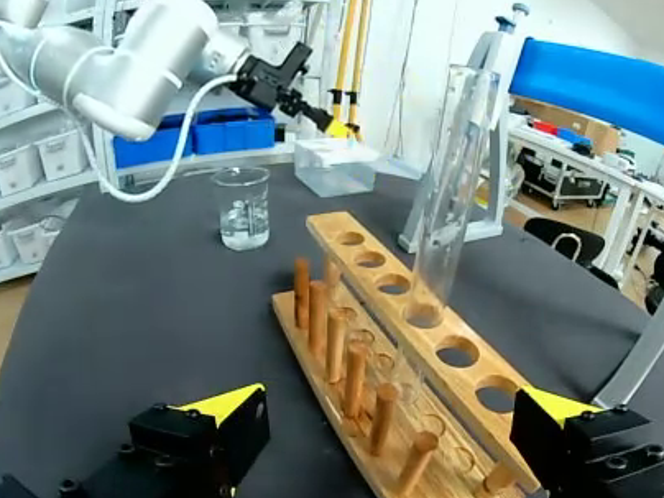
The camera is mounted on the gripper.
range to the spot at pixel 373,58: 2.247 meters.
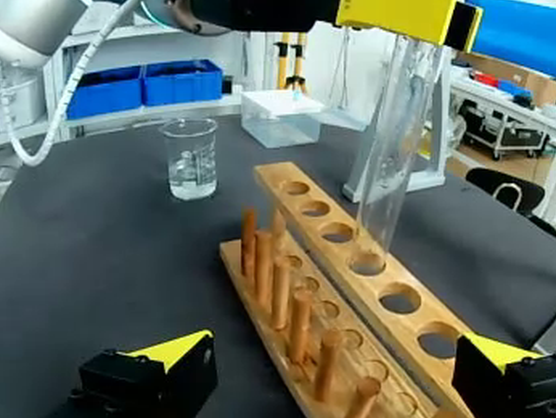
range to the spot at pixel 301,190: 0.253 meters.
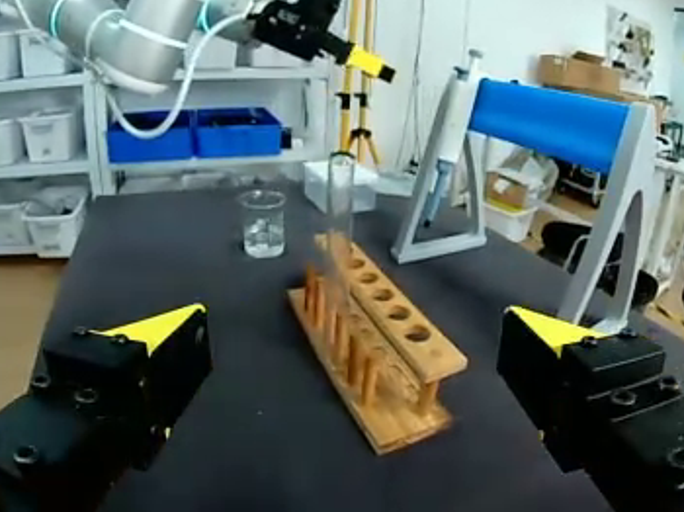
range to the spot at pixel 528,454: 0.291 meters.
